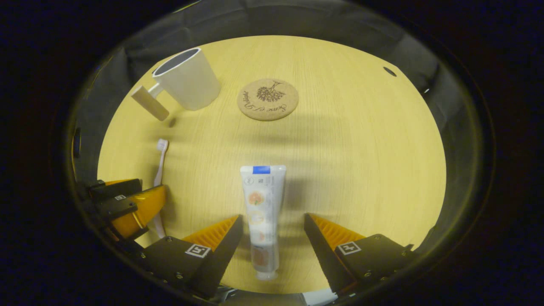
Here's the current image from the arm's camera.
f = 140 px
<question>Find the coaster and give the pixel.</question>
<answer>(267, 99)</answer>
